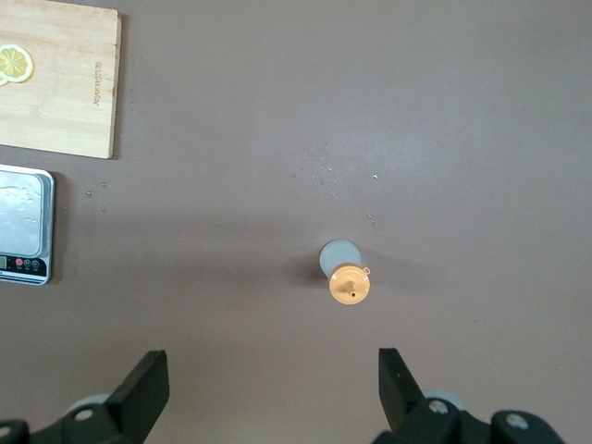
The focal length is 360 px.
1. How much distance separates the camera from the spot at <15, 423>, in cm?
10.2
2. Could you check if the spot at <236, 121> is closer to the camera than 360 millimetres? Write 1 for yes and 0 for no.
0
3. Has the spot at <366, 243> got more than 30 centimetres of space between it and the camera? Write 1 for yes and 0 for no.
1
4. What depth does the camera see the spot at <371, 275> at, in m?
0.632
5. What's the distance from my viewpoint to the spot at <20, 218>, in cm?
59.9
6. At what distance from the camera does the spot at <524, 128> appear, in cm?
59.2
